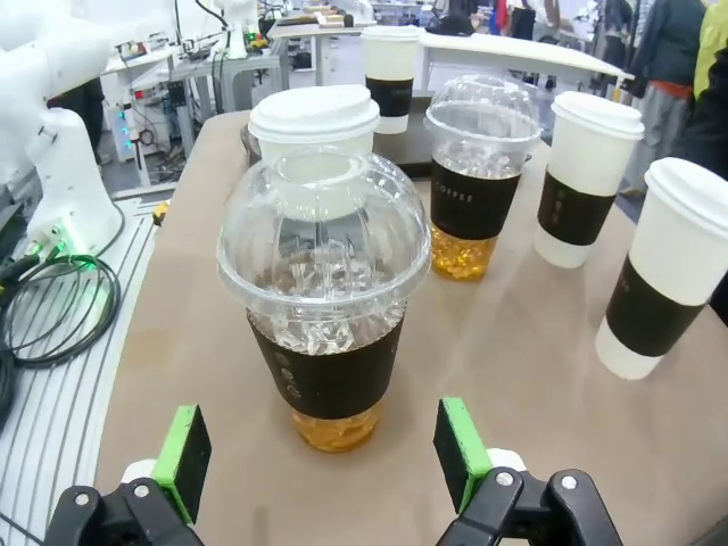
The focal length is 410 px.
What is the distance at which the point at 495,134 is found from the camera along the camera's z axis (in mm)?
267

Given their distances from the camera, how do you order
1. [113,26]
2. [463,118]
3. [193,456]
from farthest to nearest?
[113,26]
[463,118]
[193,456]

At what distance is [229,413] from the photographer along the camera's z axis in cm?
26.5

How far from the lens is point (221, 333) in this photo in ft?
1.048

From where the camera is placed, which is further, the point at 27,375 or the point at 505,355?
the point at 27,375

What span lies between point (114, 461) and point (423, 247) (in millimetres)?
246

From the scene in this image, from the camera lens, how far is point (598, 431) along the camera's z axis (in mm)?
249

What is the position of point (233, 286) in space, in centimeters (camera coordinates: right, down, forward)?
(-4.8, 0.1, 14.5)

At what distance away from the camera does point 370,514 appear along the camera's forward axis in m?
0.215

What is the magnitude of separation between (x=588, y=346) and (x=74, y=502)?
1.156ft

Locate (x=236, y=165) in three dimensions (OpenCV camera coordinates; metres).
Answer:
(-0.184, -0.169, 0.555)

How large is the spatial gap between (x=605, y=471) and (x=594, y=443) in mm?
24

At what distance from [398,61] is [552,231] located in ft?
1.100

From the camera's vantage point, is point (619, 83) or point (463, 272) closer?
point (463, 272)

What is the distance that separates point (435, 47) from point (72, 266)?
1.572 metres

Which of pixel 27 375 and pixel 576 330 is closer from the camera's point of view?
pixel 576 330

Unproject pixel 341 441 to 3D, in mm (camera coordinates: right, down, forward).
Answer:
(-14, 95, 234)

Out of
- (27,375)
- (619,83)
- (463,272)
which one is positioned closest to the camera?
(463,272)

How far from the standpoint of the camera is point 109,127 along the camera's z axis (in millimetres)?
2875

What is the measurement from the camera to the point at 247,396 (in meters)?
0.277

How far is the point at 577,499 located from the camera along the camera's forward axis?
0.076m

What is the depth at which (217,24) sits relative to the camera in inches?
83.12

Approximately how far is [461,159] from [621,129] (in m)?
0.144
